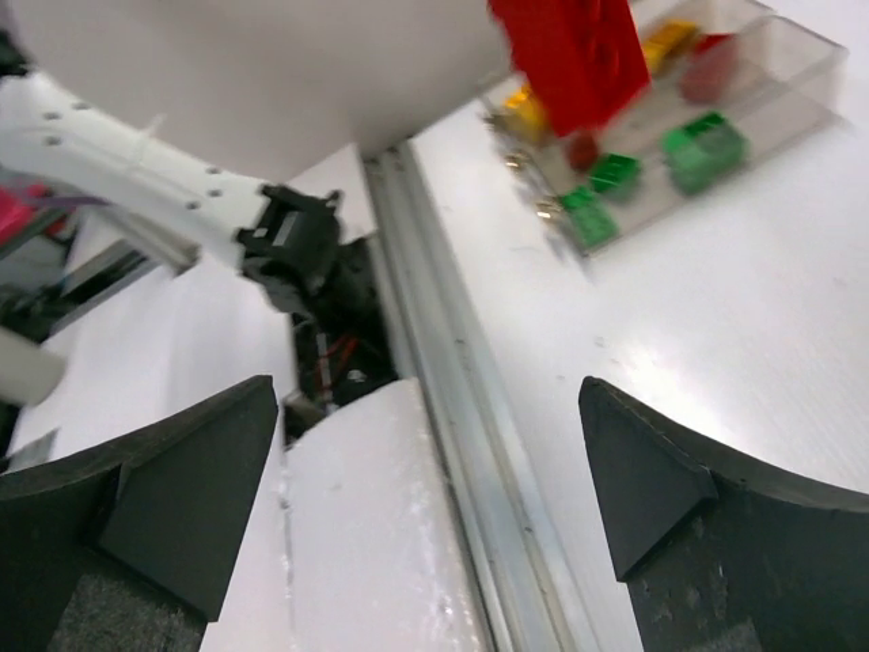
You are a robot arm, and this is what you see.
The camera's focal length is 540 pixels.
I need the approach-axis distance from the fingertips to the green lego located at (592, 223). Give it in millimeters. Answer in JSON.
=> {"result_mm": 254}
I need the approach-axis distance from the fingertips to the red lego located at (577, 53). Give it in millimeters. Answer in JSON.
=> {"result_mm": 73}
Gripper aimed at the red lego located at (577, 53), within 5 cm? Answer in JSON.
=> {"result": false}
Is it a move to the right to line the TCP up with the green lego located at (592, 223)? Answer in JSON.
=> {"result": true}
